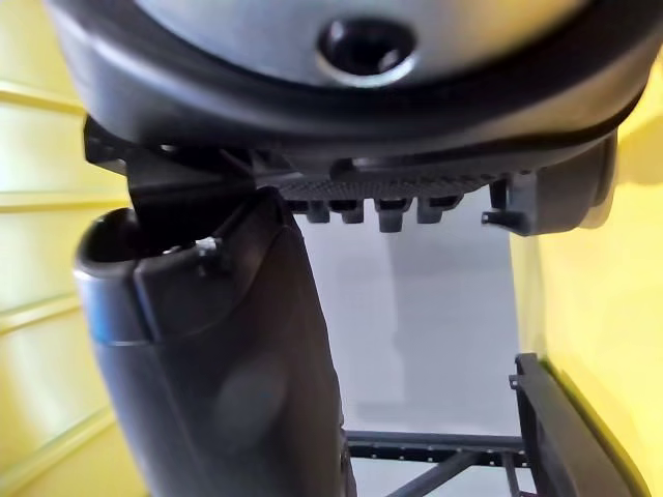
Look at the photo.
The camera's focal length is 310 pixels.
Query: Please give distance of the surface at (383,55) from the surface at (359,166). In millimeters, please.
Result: 22 millimeters
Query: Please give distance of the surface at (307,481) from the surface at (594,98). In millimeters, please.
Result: 98 millimeters
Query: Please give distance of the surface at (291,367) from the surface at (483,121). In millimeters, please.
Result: 61 millimeters
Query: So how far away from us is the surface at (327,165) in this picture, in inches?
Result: 2.6 inches
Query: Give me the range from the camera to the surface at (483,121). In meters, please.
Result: 0.053 meters
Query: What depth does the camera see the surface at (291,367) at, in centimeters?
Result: 6.9 centimeters
